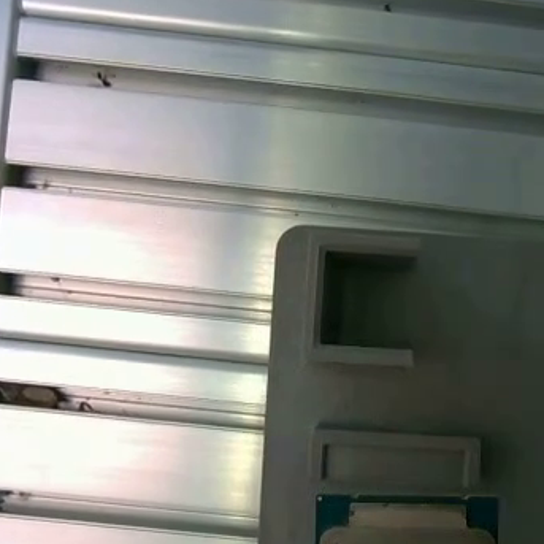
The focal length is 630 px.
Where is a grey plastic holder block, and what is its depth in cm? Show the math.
Location: (346, 457)
Endpoints: (311, 456), (479, 465)
Size in the image = √((479 − 311)² + (465 − 456)²) = 168 px
True size ≈ 5.7 cm
Depth = focal length × true size ÷ size in the image = 630 × 5.7 ÷ 168 = 21.4 cm
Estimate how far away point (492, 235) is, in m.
0.233
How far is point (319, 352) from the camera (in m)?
0.186
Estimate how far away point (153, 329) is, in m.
0.230
